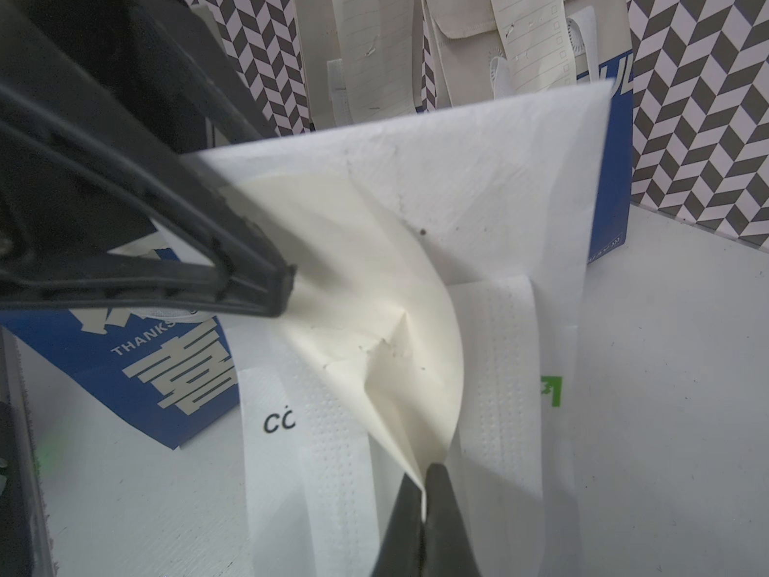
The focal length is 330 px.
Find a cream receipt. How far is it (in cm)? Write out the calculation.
Pixel: (368, 295)
Opposite edges: (261, 177), (457, 419)
Size in pixels = sqrt((457 - 261)^2 + (419 - 177)^2) = 311 px
Actual size ≈ 8.0 cm
Depth = focal length * actual size / size in pixels = 330 * 8.0 / 311 = 8.5 cm
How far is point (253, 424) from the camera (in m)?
0.113
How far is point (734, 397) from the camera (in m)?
0.297
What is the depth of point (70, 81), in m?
0.063
